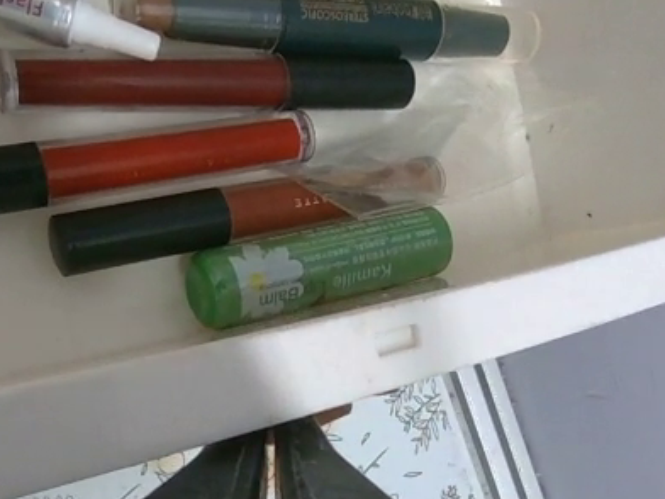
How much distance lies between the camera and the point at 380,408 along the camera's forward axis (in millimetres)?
290

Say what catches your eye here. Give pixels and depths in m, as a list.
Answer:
- drawer [565,292]: 0.149 m
- tubes [143,156]: 0.165 m

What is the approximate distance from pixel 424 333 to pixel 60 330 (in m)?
0.08

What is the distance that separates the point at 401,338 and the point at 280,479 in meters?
0.04

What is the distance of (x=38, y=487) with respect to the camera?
0.316ft

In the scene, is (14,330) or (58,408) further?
(14,330)

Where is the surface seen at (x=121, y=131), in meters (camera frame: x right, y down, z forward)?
(-0.050, -0.027, 0.171)

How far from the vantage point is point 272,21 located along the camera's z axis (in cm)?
18.2

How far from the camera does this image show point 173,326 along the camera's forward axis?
16.9 centimetres

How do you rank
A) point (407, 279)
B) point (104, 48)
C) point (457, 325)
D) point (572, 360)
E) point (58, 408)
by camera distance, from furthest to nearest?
point (572, 360), point (407, 279), point (104, 48), point (457, 325), point (58, 408)

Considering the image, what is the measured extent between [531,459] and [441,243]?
0.23 metres

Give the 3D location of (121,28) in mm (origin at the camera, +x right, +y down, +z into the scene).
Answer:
(-47, -48, 162)

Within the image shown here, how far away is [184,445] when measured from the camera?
107mm

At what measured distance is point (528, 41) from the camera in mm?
239

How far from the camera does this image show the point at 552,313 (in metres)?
0.15

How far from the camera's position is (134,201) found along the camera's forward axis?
0.16 m

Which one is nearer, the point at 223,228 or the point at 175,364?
the point at 175,364

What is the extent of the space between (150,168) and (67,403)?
7.7 cm
